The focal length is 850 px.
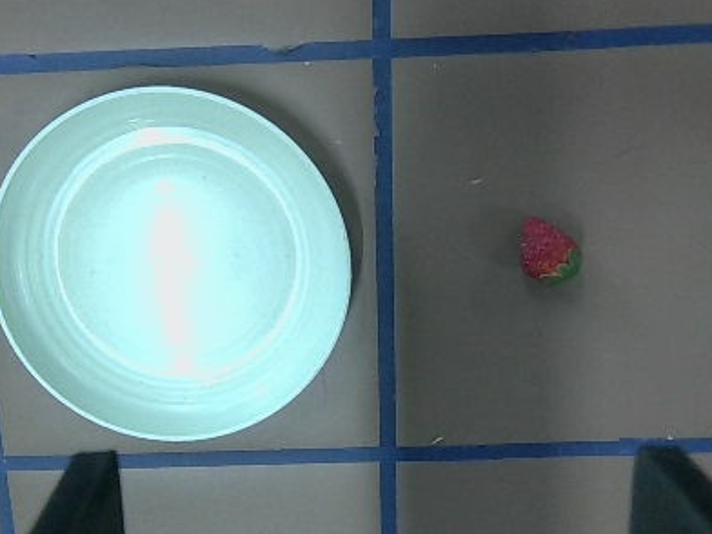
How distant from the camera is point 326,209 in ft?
1.481

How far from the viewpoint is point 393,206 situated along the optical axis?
474 mm

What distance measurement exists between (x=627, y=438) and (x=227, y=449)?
23.8cm

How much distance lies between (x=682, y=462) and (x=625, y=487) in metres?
0.410

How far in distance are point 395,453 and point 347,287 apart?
0.379 ft

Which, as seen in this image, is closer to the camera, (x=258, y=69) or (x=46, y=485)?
(x=258, y=69)

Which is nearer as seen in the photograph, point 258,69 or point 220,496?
point 258,69

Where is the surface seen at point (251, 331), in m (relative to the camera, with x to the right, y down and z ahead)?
(-0.059, 0.037, 0.481)

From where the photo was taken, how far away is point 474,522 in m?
0.525

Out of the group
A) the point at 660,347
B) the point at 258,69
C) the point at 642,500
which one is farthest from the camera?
the point at 660,347

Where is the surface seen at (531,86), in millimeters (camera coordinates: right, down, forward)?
(93, -97, 458)

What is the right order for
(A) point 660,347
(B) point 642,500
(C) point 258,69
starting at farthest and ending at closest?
(A) point 660,347, (C) point 258,69, (B) point 642,500

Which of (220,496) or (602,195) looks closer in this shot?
(602,195)

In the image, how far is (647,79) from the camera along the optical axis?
0.459 meters

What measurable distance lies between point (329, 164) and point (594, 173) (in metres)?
0.145

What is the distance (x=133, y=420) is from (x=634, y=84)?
1.089 feet

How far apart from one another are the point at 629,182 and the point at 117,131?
0.914 ft

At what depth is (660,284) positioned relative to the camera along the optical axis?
488mm

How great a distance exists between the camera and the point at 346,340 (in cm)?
49.3

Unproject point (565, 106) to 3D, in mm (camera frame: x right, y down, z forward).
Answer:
(112, -86, 461)

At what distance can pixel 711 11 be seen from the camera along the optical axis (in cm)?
45.1

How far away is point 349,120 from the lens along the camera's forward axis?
461 mm

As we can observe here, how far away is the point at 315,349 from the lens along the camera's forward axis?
0.472 meters
